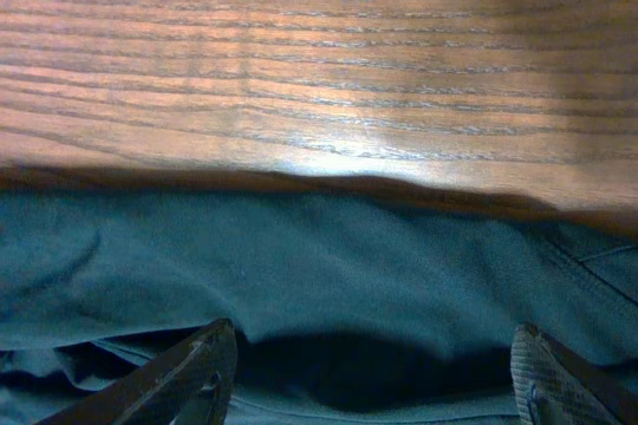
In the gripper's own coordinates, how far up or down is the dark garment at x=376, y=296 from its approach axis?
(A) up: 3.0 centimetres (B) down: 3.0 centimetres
(B)
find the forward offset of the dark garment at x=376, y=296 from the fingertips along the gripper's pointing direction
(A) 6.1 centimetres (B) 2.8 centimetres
(A)
